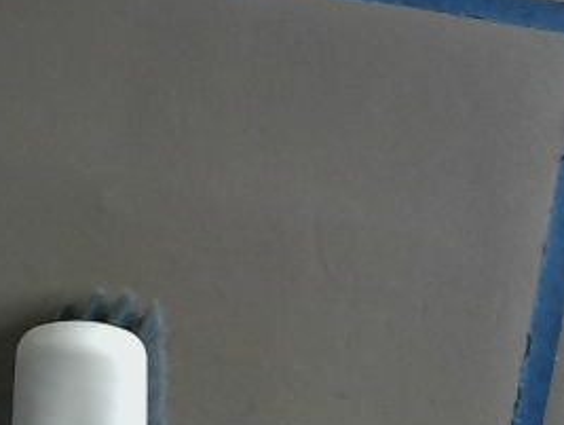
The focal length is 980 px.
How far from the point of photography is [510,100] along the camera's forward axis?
1.061ft

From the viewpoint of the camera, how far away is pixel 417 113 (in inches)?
12.76

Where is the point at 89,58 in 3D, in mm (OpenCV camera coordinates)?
(-65, -52, 328)

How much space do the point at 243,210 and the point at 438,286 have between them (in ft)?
0.23

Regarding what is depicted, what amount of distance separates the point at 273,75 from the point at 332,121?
0.03 m

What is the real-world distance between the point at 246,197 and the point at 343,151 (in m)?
0.04

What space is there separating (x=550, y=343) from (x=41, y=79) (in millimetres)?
190

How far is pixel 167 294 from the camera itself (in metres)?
0.33

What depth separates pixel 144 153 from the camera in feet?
1.07

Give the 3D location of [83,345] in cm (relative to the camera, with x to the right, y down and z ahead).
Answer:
(-5.8, 3.9, 28.4)

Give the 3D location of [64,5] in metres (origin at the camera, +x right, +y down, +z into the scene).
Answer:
(-0.073, -0.070, 0.329)

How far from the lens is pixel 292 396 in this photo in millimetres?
324

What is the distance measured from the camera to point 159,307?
32.6cm

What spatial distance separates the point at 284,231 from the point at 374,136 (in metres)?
0.04

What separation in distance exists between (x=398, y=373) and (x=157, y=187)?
10.1 centimetres

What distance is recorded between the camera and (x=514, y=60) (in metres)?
0.32

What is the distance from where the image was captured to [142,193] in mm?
327

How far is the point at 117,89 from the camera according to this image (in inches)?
12.90
